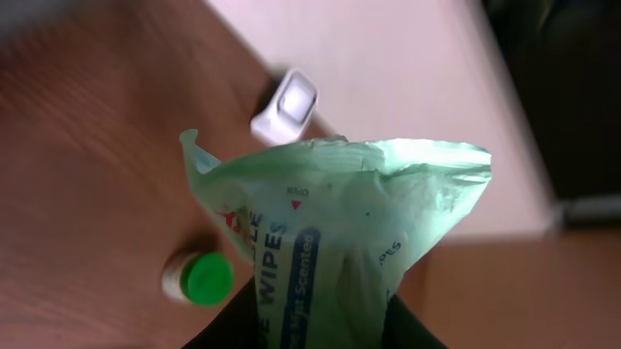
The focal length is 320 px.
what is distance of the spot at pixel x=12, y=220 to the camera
~34.5 cm
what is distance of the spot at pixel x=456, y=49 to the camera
~51.1 cm
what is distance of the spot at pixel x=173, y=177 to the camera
~49.0 cm
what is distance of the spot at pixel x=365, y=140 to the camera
~73.2 cm
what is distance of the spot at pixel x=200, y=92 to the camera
~55.1 cm
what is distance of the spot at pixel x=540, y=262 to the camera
~88.1 cm
